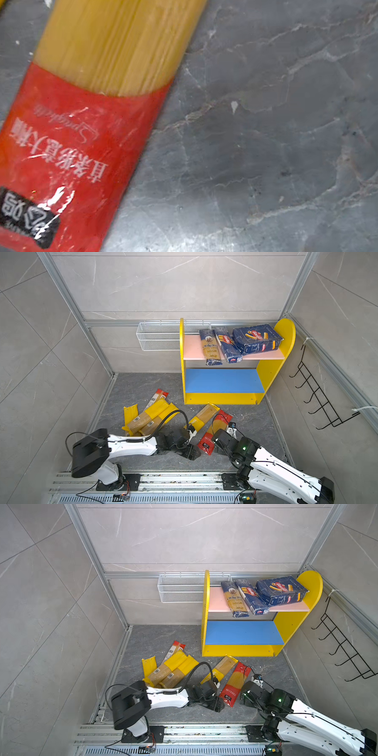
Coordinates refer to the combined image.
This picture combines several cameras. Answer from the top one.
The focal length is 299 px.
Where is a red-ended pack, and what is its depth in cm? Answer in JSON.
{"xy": [128, 40], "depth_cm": 16.9}
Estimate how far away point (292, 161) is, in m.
0.185
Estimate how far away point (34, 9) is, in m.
0.202
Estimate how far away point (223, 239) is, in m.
0.187
